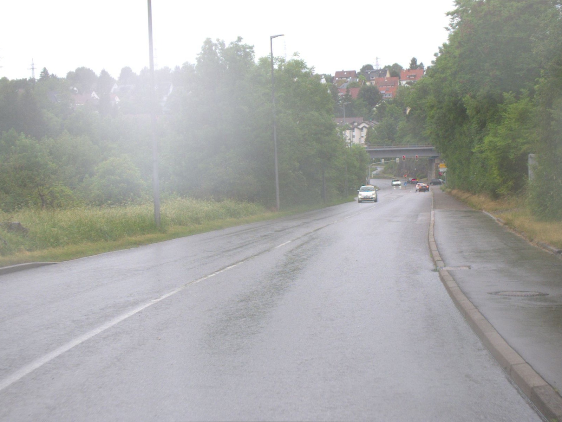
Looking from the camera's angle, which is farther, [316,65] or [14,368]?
[316,65]

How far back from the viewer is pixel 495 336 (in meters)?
11.5

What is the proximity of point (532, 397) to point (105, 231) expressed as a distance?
24190 mm

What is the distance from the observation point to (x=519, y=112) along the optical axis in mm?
57664

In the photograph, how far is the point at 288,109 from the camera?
70.2 metres

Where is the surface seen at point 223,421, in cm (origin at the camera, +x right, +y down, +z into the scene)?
(-37, 136, 785)

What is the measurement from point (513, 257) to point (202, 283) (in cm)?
688

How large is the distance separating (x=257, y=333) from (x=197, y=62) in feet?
190

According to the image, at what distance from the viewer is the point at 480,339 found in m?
11.9

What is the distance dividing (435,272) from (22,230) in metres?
10.5

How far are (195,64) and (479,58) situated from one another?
57.1ft

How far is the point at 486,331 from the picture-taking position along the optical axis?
1201 centimetres

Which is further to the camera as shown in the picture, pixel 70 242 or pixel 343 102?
pixel 343 102

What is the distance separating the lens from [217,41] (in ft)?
224

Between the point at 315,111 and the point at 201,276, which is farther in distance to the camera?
the point at 315,111

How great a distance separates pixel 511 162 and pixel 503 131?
152cm

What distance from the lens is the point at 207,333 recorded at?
12.4 m

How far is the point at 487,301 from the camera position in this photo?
47.7ft

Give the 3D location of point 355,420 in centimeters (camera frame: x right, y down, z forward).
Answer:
(49, 136, 788)

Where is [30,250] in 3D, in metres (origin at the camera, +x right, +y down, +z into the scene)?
(-5.41, 0.84, 25.87)

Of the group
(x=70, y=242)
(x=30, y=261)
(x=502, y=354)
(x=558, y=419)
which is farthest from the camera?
(x=70, y=242)

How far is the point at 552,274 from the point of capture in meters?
18.7

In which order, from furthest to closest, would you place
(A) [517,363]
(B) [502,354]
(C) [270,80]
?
1. (C) [270,80]
2. (B) [502,354]
3. (A) [517,363]
